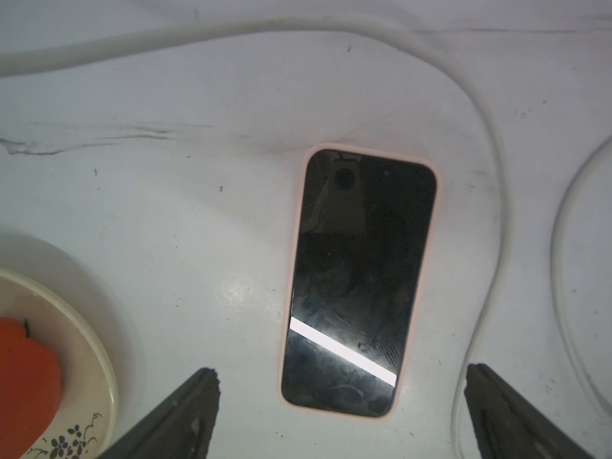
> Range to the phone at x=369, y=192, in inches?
I'd say 5.5 in.
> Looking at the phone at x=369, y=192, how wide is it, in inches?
Close to 2.9 in.
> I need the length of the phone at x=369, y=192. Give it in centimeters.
Roughly 15.3 cm.
